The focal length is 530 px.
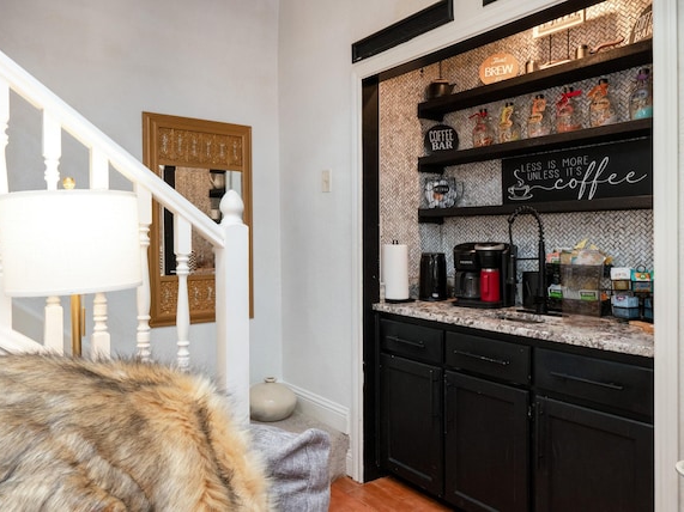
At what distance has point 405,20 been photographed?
8.09ft

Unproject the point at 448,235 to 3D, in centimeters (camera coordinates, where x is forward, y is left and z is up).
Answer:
(318, -64, 13)

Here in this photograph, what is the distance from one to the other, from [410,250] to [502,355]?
101cm

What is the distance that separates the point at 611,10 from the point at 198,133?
2248mm

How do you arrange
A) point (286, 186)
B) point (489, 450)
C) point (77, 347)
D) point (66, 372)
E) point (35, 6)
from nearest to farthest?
1. point (66, 372)
2. point (77, 347)
3. point (489, 450)
4. point (35, 6)
5. point (286, 186)

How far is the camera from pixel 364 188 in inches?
108

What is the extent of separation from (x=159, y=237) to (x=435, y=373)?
1716 mm

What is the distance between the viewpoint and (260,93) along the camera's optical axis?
11.2ft

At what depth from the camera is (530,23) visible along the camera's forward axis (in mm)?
2060

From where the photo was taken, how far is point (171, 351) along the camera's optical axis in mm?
3087

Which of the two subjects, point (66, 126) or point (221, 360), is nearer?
point (66, 126)

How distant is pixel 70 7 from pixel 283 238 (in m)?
1.74

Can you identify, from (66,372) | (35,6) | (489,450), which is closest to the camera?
(66,372)

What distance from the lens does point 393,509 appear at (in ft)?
8.36

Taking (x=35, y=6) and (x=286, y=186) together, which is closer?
(x=35, y=6)

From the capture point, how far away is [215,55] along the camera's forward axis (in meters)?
3.23

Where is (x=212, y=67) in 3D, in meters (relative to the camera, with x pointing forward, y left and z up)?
(3.21, 0.79, 1.15)

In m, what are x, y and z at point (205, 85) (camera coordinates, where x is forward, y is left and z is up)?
(3.19, 0.83, 1.04)

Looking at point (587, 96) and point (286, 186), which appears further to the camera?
point (286, 186)

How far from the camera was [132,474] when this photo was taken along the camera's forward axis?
617 millimetres

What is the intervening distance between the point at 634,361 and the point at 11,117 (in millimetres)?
2940

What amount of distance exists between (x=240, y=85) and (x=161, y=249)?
3.78ft

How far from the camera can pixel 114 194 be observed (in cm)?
136
